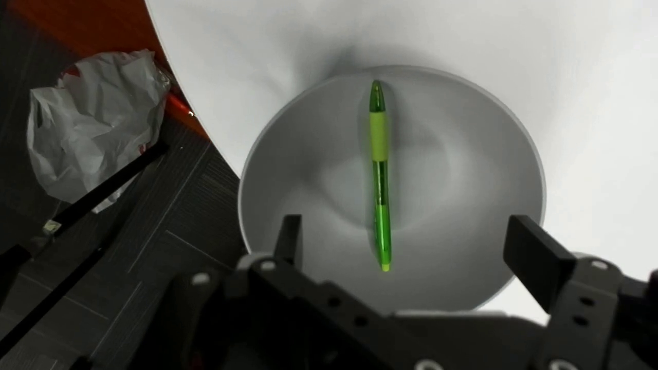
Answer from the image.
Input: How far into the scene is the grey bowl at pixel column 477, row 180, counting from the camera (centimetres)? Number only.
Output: 25.3
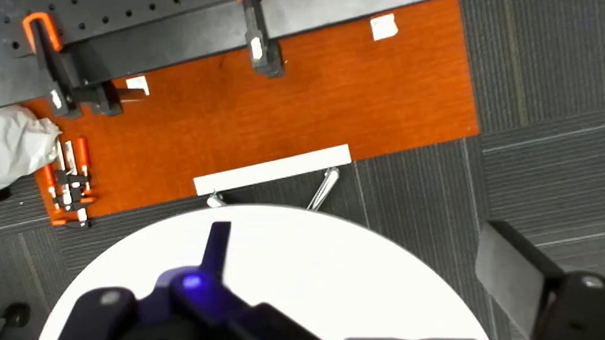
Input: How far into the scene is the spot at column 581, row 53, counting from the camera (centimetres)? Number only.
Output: 122.9
